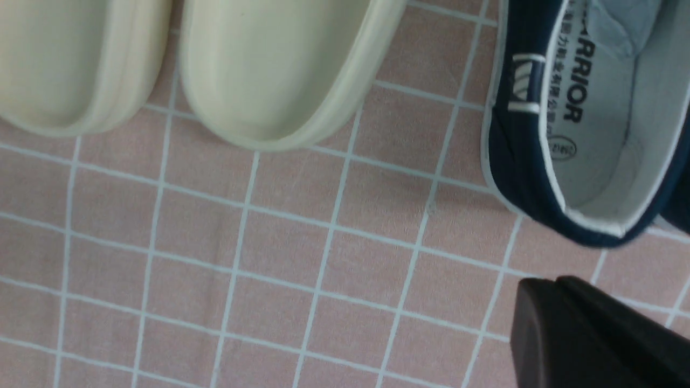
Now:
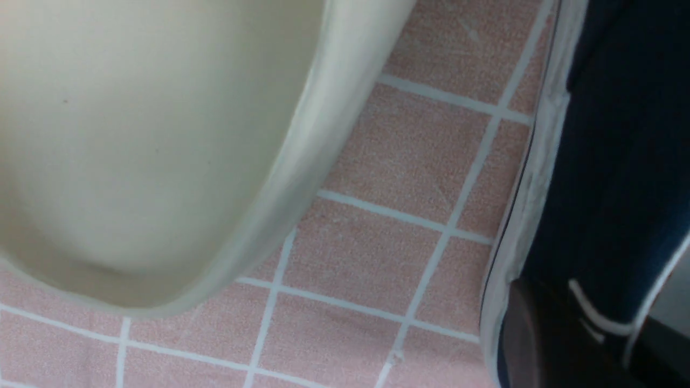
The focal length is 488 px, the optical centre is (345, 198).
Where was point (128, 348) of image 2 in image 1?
[247, 214]
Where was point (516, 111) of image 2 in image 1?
[490, 19]
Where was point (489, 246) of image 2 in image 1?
[483, 110]
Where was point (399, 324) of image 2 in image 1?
[431, 181]
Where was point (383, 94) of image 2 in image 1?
[413, 11]
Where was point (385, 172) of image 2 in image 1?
[416, 65]
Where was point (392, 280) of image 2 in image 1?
[425, 144]
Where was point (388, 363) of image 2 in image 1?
[425, 214]
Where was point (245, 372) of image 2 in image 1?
[327, 228]
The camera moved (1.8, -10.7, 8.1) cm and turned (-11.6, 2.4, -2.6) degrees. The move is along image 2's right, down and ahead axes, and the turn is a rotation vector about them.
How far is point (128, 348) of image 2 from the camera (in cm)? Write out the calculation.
Same point in image 1: (247, 214)
Lens distortion: small
Without the rotation = (247, 214) rotated by (11.6, -2.4, 2.6) degrees = (225, 109)
Disparity in y = 109 − 348 = -239 px
Pixels from centre = 109 − 198 = -89 px
Depth = (focal length × move down − pixels from centre × move ahead) / disparity = (488 × (-10.7) − (-89) × 8.1) / (-239) = (-5221.6 − (-720.9)) / (-239) = -4500.7 / (-239) = 18.8 cm
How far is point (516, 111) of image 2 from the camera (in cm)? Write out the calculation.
Same point in image 1: (490, 19)
Lens distortion: small
Without the rotation = (490, 19) rotated by (11.6, -2.4, 2.6) degrees = (492, -93)
Disparity in y = -93 − 111 = -204 px
Pixels from centre = -93 − 198 = -291 px
Depth = (focal length × move down − pixels from centre × move ahead) / disparity = (488 × (-10.7) − (-291) × 8.1) / (-204) = (-5221.6 − (-2357.1)) / (-204) = -2864.5 / (-204) = 14.0 cm
